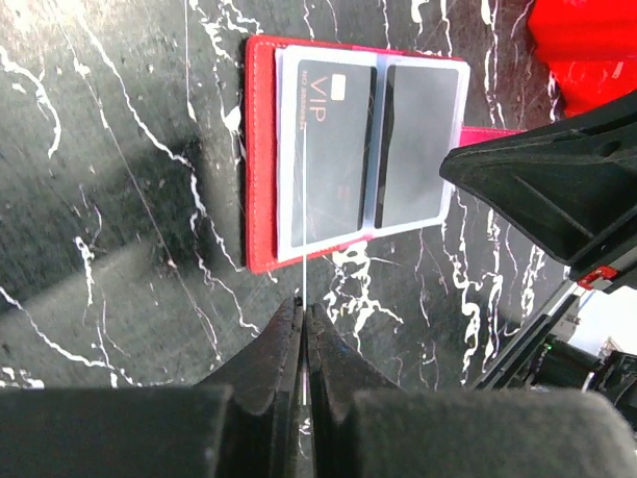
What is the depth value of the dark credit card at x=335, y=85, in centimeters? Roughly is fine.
21 cm

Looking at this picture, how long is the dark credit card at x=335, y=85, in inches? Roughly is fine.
3 in

